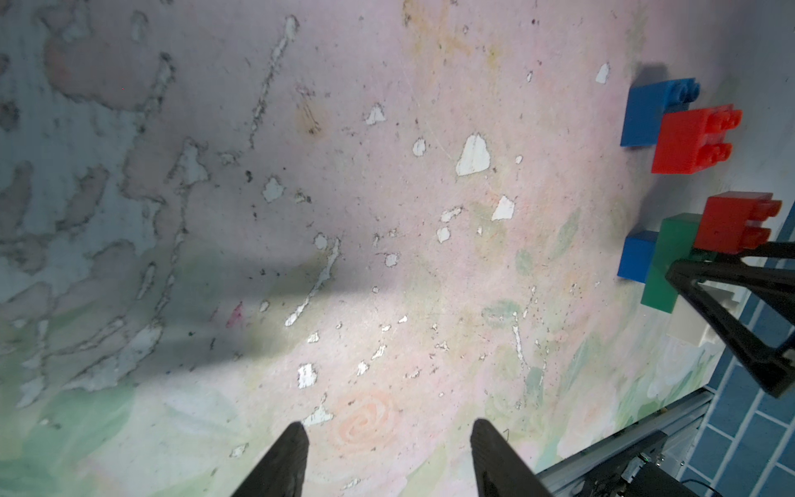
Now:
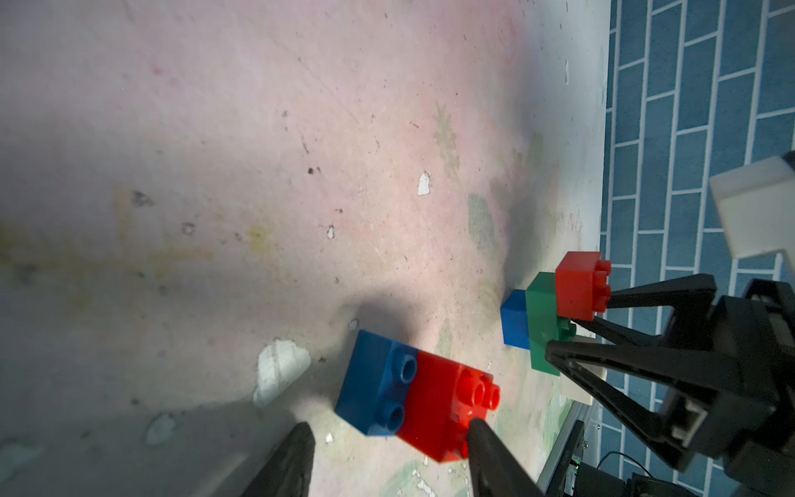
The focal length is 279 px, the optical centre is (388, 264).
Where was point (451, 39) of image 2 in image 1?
out of view
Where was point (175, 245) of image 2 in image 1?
[457, 37]
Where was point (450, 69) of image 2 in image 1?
out of view
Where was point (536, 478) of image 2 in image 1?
[596, 442]
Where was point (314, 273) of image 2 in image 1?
[511, 101]
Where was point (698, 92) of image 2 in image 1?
out of view
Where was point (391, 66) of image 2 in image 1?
out of view
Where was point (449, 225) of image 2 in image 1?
[609, 124]
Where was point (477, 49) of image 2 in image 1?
out of view
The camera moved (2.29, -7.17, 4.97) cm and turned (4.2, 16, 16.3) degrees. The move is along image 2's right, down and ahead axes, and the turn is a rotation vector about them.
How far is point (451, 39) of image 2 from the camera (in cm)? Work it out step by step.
In image 1: out of view, so can't triangulate
Estimated depth: about 13.7 cm
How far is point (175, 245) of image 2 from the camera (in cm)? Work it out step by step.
In image 1: (457, 37)
Lens distortion: small, but non-square pixels can throw off triangulation
Estimated depth: about 6.7 cm
